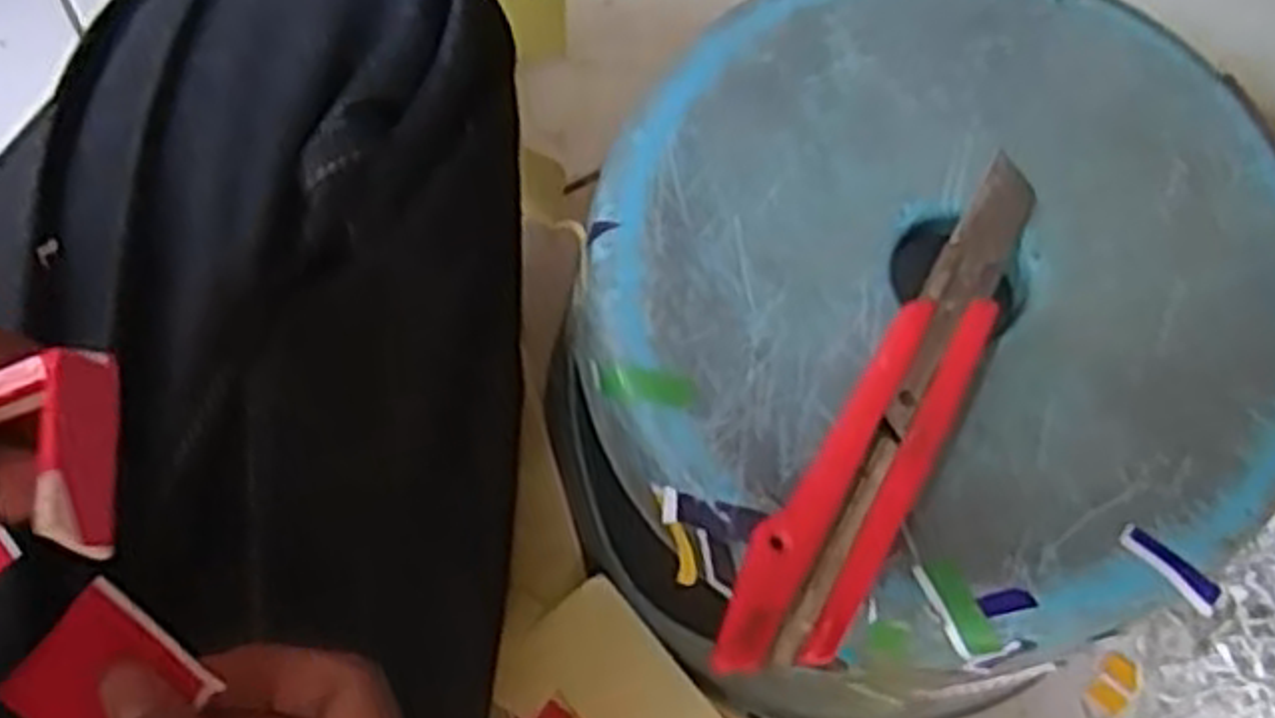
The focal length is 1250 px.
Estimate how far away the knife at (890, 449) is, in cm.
35.7
